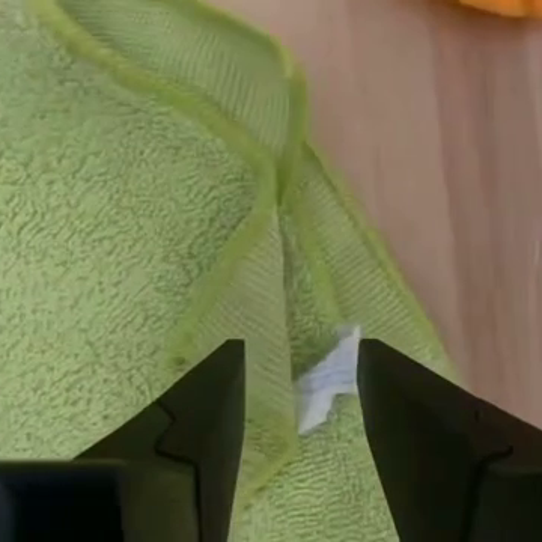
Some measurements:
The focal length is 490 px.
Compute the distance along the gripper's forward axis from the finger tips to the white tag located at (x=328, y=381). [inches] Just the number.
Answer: 0.9
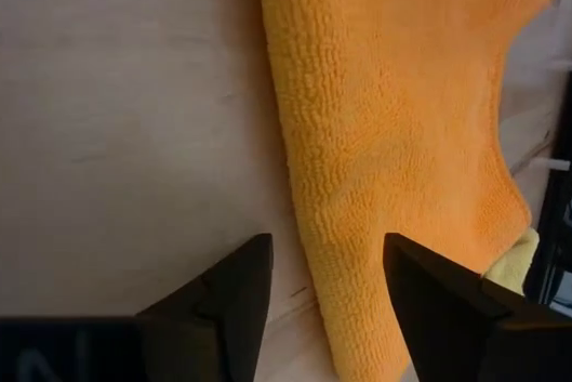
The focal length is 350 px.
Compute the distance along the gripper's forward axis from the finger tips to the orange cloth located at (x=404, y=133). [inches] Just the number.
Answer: 1.8
